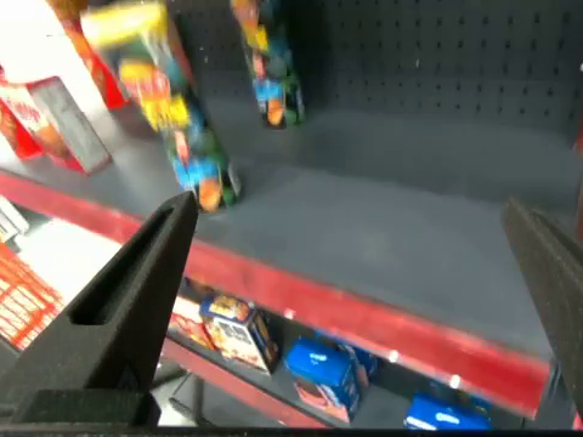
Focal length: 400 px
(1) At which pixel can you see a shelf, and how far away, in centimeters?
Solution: <398, 231>, 37.2 cm
